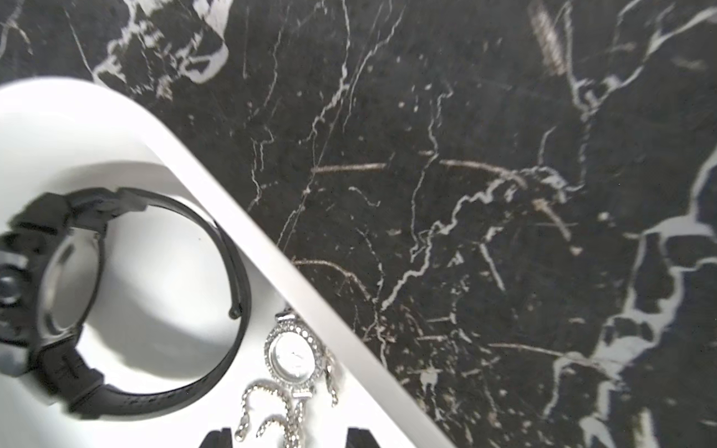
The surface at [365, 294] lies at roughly 15 centimetres from the camera.
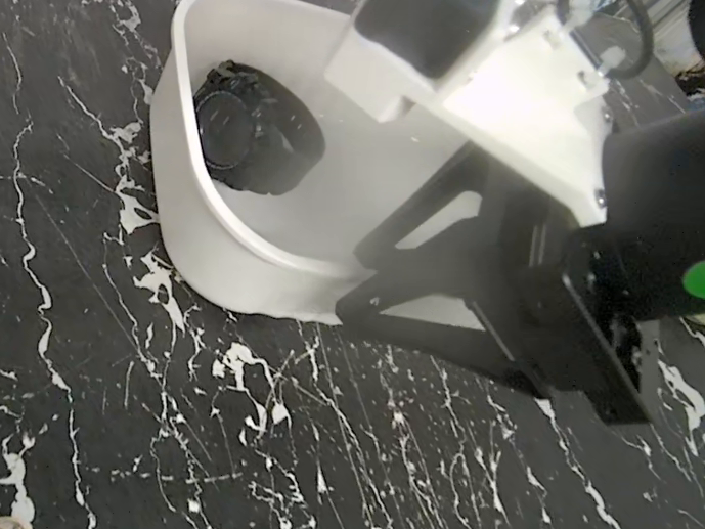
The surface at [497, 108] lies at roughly 21 centimetres from the camera.
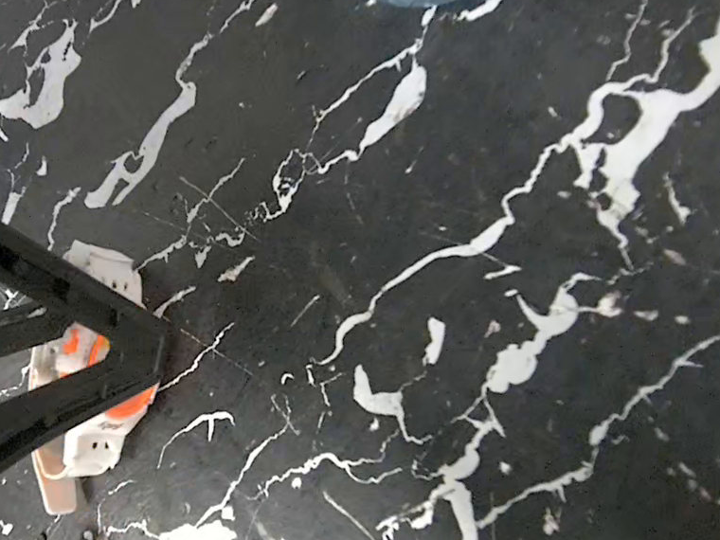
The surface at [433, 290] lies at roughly 18 centimetres from the camera.
